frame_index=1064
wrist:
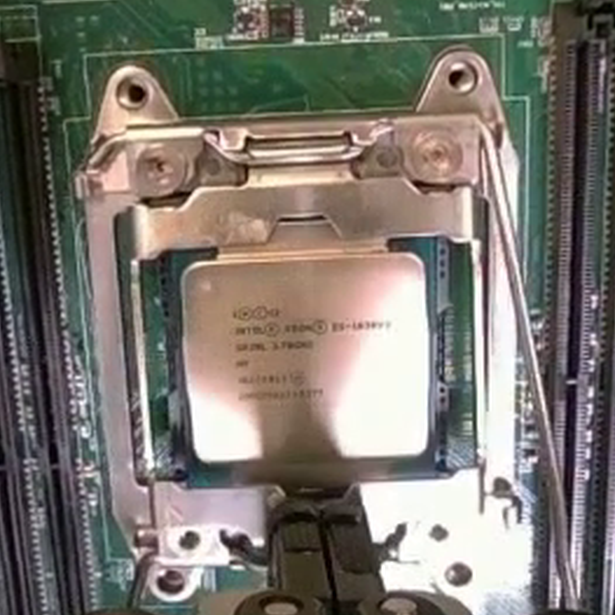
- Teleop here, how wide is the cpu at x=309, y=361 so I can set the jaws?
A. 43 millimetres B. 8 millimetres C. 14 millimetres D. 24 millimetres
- A.
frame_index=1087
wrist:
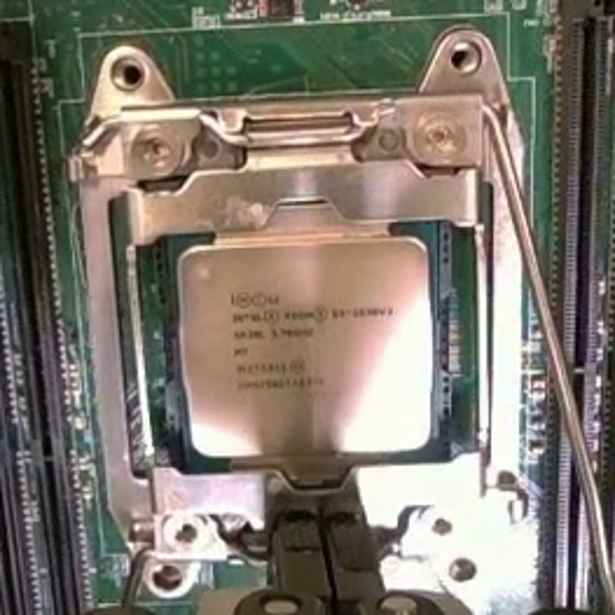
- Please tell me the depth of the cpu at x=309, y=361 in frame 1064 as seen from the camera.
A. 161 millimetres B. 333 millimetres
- A.
